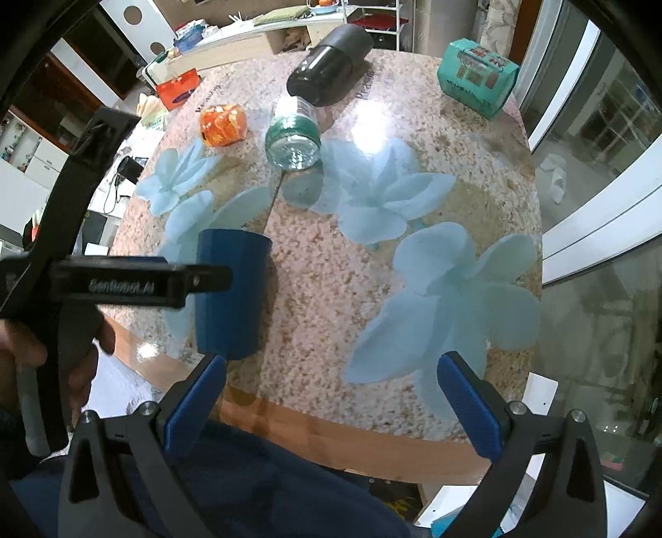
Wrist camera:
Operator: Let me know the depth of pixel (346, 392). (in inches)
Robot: Pixel (346, 392) appears at a camera distance of 8.4 in.
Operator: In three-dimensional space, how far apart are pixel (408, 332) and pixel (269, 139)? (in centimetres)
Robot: Measured in 3D, the distance from pixel (408, 332) to pixel (269, 139) is 23.1 cm.
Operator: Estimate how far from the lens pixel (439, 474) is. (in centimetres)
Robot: The estimated depth of pixel (439, 474) from the camera is 17.9 cm.
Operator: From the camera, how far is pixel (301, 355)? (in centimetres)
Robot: Looking through the camera, pixel (301, 355) is about 22.7 cm away.
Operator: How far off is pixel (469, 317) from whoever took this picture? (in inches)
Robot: In this image, the depth of pixel (469, 317) is roughly 8.2 in.
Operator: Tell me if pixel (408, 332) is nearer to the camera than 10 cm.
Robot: no
